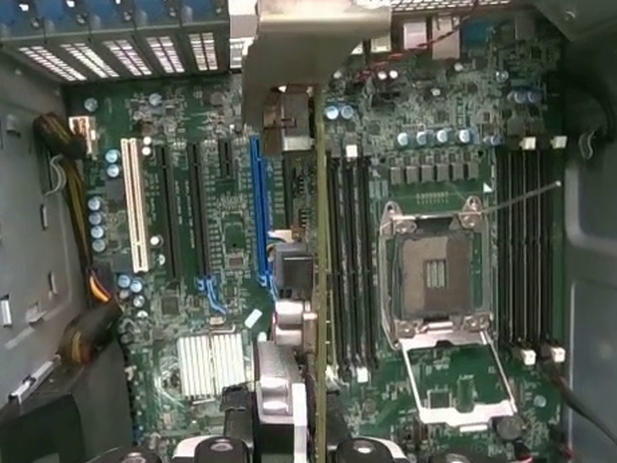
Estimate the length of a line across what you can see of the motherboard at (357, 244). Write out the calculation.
True size ≈ 31.9 cm
Opposite edges: (94, 252), (562, 239)
Apparent size = √((562 - 94)² + (252 - 239)²) = 468 px
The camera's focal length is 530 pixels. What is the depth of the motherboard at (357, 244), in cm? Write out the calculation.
Depth = focal length × true size / apparent size = 530 × 31.9 / 468 = 36.1 cm
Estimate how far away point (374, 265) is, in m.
0.358
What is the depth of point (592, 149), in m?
0.327
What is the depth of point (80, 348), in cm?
28.9
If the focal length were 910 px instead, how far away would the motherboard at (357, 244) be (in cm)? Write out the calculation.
Depth = focal length × true size / apparent size = 910 × 31.9 / 468 = 62.0 cm
